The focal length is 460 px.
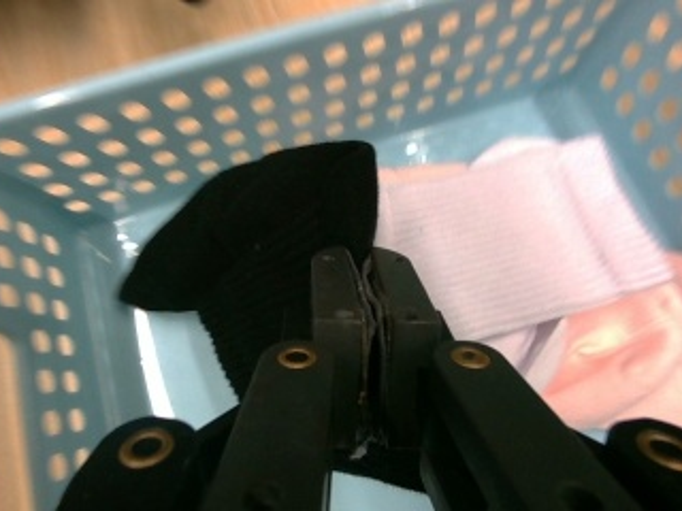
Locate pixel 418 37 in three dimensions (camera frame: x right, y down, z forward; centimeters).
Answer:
(2.9, -8.3, 17.6)

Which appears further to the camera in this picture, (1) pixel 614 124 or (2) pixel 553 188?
(1) pixel 614 124

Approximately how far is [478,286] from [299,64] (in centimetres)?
11.0

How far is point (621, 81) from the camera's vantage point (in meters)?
0.220

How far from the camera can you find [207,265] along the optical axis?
18.7 cm

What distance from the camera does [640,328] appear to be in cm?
19.7

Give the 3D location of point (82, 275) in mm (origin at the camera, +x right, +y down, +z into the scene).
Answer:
(-119, 9, 207)

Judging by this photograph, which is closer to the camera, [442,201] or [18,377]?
[18,377]

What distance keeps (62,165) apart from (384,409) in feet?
0.519

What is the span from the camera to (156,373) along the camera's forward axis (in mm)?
200

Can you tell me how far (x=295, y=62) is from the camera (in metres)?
0.167

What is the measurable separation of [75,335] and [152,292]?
36mm

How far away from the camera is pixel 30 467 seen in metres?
0.144

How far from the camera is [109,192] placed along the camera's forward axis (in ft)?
0.646

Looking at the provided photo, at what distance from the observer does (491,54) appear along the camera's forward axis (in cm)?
20.2

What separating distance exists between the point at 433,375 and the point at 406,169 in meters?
0.157

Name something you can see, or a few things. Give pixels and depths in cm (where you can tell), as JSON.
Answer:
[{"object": "white sock", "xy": [527, 241], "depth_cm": 19.4}, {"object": "black sock", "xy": [275, 228]}]

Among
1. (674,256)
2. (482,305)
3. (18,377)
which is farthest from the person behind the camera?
(674,256)
